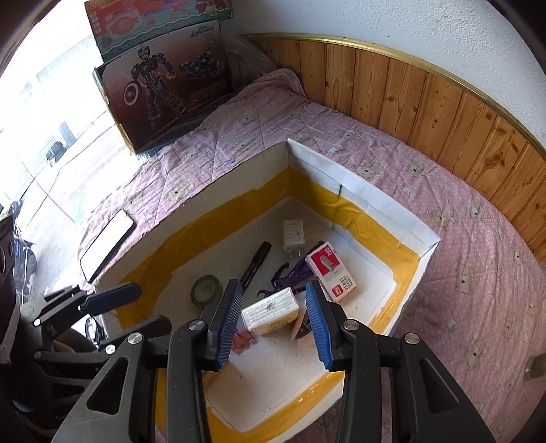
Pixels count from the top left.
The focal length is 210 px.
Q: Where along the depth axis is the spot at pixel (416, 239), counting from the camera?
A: Around 18.4 cm
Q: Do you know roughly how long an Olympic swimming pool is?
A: An Olympic swimming pool is 50 metres long.
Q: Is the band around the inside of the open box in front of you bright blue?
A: No, the band around the inside of the box is yellow.
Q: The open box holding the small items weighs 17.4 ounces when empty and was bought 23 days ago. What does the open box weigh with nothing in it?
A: It weighs 17.4 ounces when empty.
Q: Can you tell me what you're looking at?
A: I'm looking down past my black gripper at an open box of small items on a pink patterned bedspread, with a wooden panel behind it and a phone lying to the left.
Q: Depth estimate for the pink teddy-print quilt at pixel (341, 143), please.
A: Around 42.6 cm
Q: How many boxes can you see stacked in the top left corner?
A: Two boxes.
